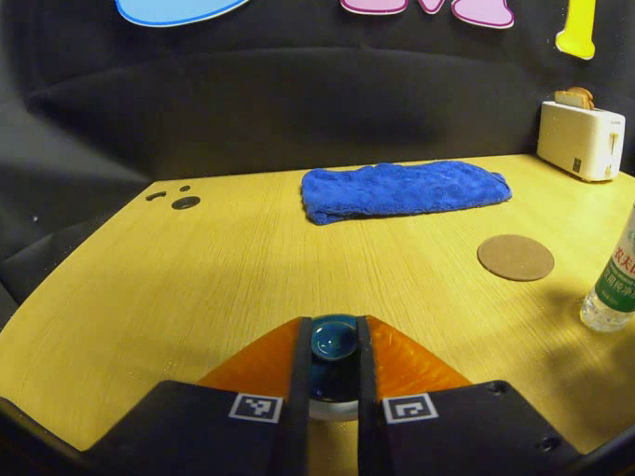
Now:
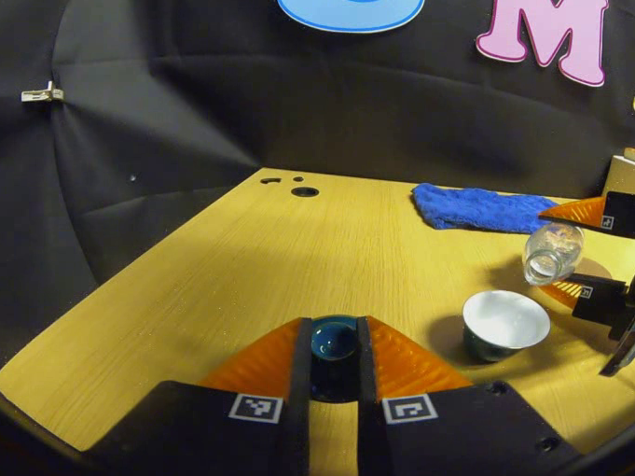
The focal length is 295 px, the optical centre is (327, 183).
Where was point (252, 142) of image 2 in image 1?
[136, 158]
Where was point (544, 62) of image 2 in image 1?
[431, 8]
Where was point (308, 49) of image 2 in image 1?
[157, 49]
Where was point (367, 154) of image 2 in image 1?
[246, 148]
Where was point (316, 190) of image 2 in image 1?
[198, 199]
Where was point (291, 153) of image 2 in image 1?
[178, 162]
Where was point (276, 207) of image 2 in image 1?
[152, 227]
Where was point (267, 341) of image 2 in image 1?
on the gripper
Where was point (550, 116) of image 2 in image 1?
[453, 68]
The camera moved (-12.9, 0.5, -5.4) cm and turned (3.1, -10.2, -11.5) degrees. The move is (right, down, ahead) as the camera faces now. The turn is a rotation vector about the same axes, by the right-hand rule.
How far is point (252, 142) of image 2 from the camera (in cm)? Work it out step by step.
Same point in image 1: (136, 158)
Lens distortion: too large to triangulate
Depth by eye ≈ 65.2 cm
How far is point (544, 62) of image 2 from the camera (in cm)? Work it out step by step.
Same point in image 1: (431, 8)
Lens distortion: too large to triangulate
Depth by eye ≈ 45.9 cm
